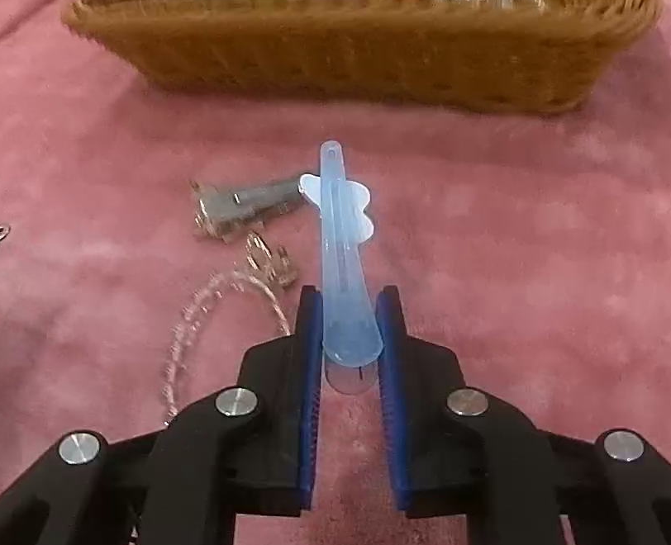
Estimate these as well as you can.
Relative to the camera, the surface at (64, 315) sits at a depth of 17.9 centimeters.
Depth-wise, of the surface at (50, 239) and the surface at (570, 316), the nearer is the surface at (570, 316).
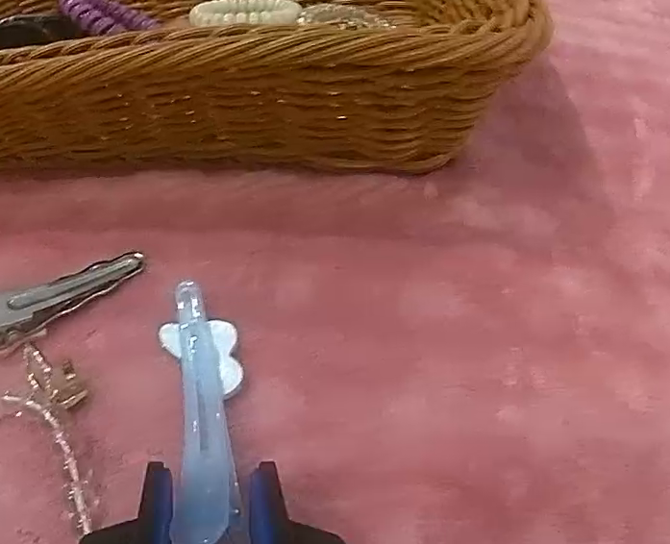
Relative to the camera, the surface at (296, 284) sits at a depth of 16.5 centimeters.
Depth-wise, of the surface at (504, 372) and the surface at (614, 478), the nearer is the surface at (614, 478).
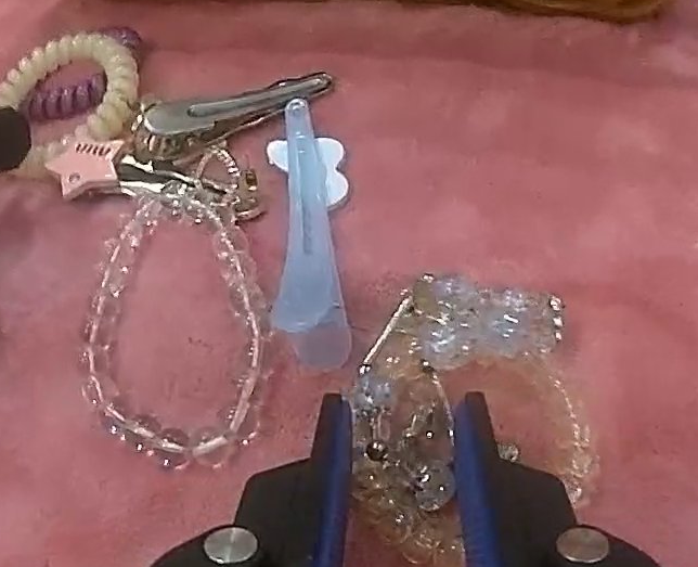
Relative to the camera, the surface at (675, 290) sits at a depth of 13.2 centimeters.
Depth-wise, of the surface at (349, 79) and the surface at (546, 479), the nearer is the surface at (546, 479).
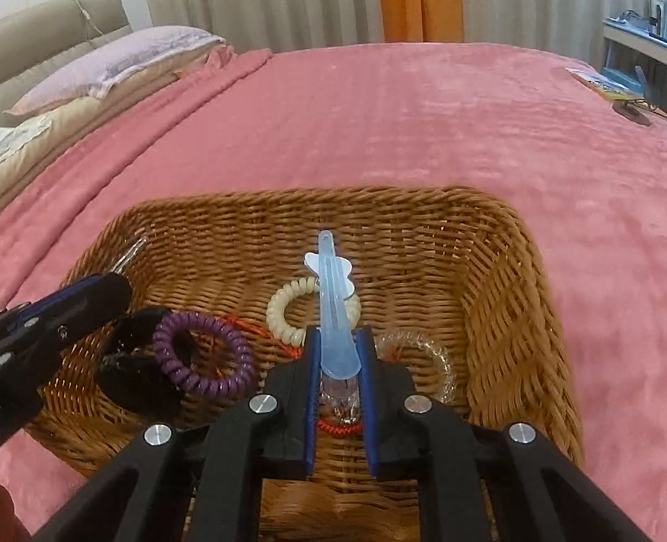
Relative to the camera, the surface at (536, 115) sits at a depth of 41.0 centimeters.
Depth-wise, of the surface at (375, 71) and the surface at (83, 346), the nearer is the surface at (83, 346).
